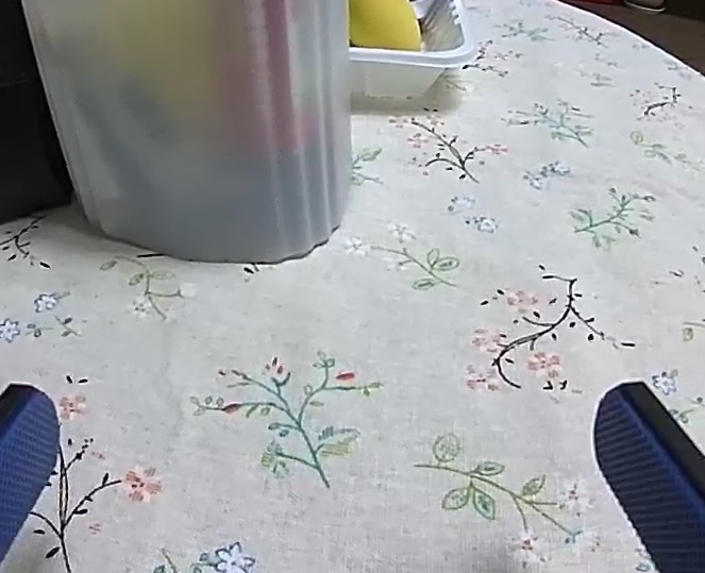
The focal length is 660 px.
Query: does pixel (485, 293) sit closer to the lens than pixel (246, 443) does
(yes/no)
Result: no
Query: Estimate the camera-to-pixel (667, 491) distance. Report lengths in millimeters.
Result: 86
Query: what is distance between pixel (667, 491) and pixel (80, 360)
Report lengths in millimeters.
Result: 155
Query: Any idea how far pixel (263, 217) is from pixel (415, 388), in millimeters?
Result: 73
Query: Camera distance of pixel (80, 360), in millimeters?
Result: 178
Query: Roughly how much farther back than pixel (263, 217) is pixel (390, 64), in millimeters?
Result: 73
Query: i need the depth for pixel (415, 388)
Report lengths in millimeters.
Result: 178
